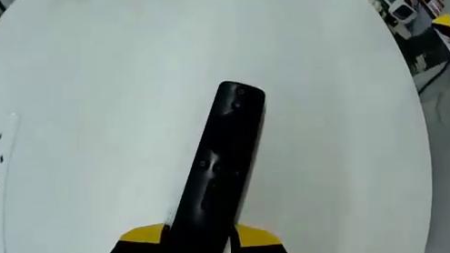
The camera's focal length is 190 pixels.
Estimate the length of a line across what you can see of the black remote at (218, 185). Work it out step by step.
Real size: about 3.6 cm
Endpoints: (189, 176), (243, 194)
Size in pixels = sqrt((243 - 189)^2 + (194 - 176)^2) = 57 px
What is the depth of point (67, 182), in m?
0.13
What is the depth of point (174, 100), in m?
0.15
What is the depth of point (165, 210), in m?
0.13
